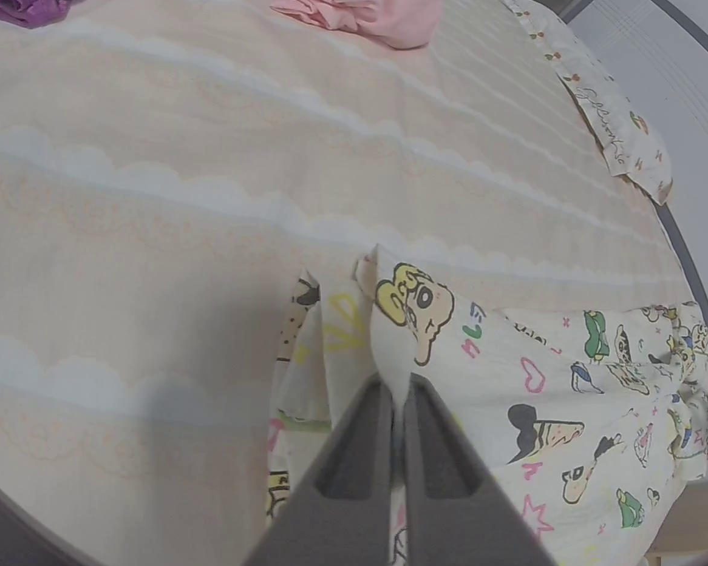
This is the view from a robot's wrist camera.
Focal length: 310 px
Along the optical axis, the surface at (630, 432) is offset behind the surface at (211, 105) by 29 millimeters.
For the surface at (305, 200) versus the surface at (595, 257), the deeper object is the surface at (595, 257).
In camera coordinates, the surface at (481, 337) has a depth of 131 millimeters.
